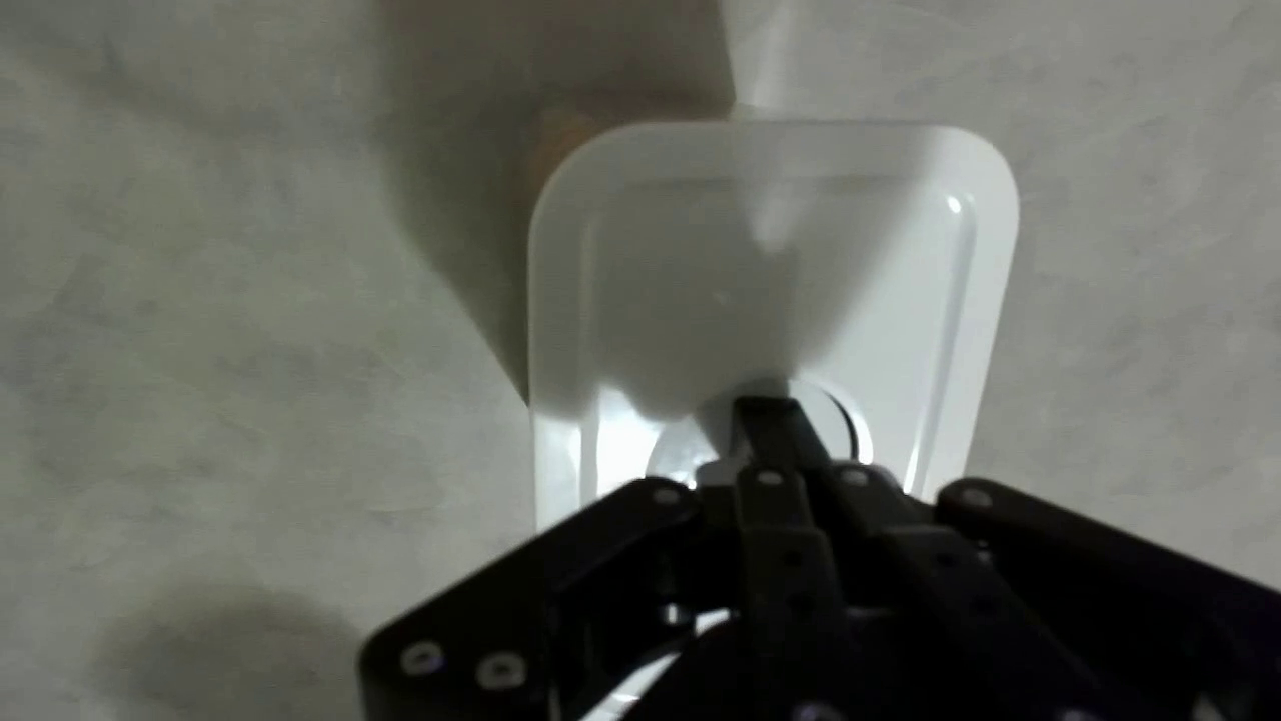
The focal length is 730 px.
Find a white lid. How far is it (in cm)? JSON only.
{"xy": [766, 285], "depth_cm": 15.9}
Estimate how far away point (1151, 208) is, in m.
0.357
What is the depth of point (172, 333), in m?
0.296
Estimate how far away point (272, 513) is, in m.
0.336
